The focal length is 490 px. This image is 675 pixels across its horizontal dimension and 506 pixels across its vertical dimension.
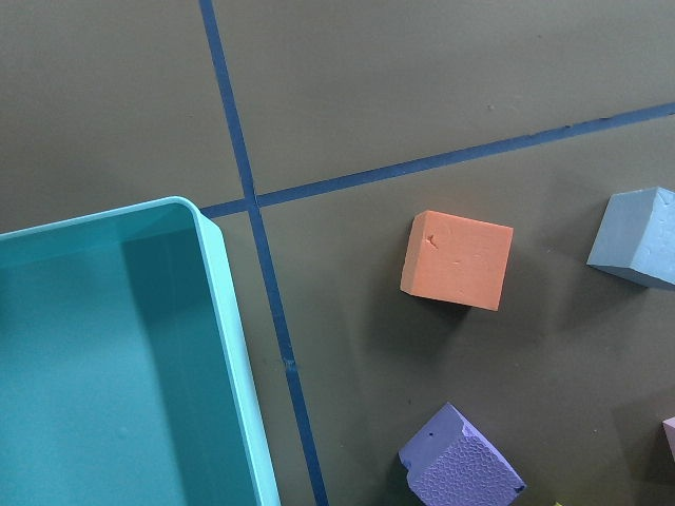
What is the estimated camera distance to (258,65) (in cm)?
39.5

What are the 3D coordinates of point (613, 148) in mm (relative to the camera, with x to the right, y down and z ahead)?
(227, -89, 403)

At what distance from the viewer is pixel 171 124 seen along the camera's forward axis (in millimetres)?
392

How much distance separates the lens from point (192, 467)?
39.3 cm

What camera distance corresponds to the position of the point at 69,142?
390mm

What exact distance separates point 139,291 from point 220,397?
0.107m

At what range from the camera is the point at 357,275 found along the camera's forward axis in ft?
1.308

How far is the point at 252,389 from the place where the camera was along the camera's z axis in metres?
0.378

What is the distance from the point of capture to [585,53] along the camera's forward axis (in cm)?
40.2

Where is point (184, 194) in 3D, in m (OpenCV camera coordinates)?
(-0.123, -0.049, 0.393)

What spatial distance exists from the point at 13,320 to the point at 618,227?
480 mm

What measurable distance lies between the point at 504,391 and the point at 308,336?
16.7 cm

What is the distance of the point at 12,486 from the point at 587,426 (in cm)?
46.9

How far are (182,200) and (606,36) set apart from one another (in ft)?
1.195

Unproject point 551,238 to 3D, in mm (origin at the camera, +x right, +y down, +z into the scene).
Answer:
(175, -14, 403)

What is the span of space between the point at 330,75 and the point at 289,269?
160 millimetres

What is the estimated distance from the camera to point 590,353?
40.5 centimetres

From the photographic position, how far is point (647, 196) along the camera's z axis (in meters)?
0.356
